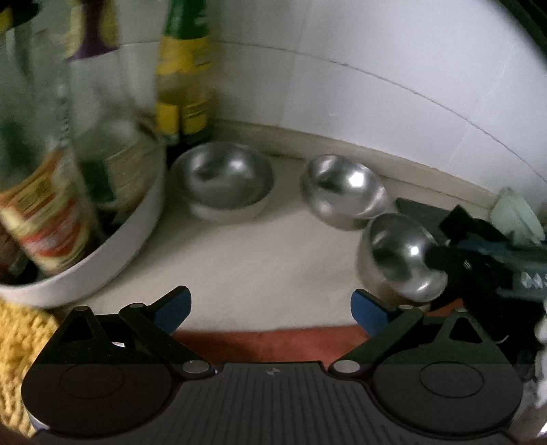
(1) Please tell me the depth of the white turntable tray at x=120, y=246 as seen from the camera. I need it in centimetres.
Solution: 19.9 cm.
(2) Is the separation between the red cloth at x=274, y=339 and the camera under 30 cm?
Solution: Yes.
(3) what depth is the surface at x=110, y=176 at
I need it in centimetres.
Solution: 17.1 cm.
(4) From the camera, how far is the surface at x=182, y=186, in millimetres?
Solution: 256 mm.
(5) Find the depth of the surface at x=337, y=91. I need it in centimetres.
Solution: 32.0 cm.
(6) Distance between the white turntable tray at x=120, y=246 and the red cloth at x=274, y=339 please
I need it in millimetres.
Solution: 160 mm.
